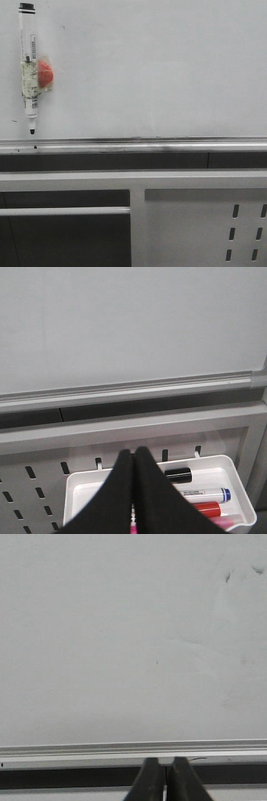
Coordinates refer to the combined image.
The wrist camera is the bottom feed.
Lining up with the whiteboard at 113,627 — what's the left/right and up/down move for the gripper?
Left: 0.029 m / up: 0.024 m.
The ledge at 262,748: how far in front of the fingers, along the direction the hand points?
0.123 m.
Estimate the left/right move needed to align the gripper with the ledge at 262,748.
Right: 0.068 m.
